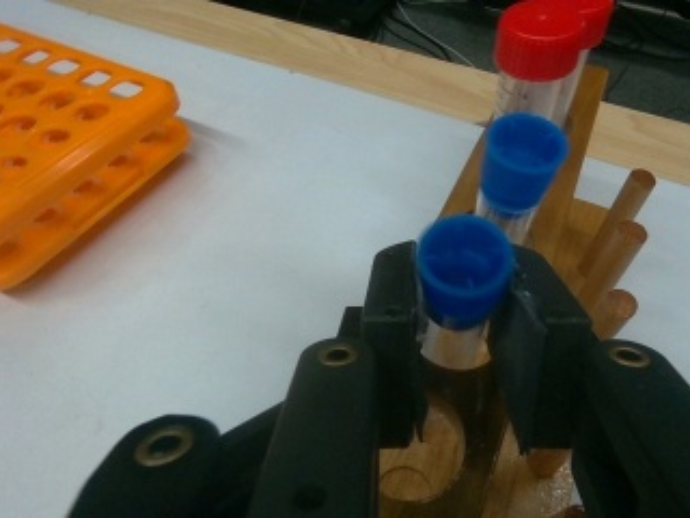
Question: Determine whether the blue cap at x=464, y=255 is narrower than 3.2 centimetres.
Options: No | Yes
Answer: Yes

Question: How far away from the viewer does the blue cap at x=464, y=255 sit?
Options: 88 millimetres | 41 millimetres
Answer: 88 millimetres

